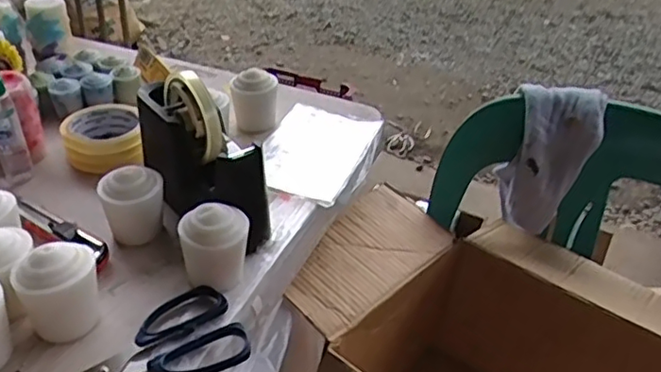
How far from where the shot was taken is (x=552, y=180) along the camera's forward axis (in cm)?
76.6

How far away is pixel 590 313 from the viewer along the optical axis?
2.268 ft

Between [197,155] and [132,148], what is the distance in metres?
0.13

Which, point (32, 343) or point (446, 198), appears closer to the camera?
point (32, 343)

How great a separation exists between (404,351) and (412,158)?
1465 millimetres

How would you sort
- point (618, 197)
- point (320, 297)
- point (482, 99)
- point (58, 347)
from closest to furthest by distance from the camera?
point (58, 347), point (320, 297), point (618, 197), point (482, 99)

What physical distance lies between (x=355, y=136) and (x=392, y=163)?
1.44 m

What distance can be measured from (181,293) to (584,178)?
564 millimetres

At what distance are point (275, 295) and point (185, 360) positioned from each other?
0.392ft

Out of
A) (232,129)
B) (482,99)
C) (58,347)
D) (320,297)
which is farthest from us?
(482,99)

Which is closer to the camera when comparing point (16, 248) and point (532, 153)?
point (16, 248)

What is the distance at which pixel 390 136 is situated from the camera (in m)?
2.38

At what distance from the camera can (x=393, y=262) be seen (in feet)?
2.35

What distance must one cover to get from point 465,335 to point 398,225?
0.18m

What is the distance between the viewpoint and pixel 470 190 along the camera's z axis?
6.300ft

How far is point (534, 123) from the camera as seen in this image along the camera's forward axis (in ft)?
2.51

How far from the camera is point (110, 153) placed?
65.5cm

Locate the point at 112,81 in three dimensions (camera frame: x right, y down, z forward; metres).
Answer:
(-0.280, -0.134, 0.758)

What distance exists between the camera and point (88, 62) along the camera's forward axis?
2.552ft

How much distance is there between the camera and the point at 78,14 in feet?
7.58

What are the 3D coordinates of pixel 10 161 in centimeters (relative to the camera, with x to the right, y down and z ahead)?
(-34.4, -2.6, 63.4)

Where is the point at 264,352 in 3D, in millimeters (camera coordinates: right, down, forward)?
(-65, 164, 581)

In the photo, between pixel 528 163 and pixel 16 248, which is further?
pixel 528 163
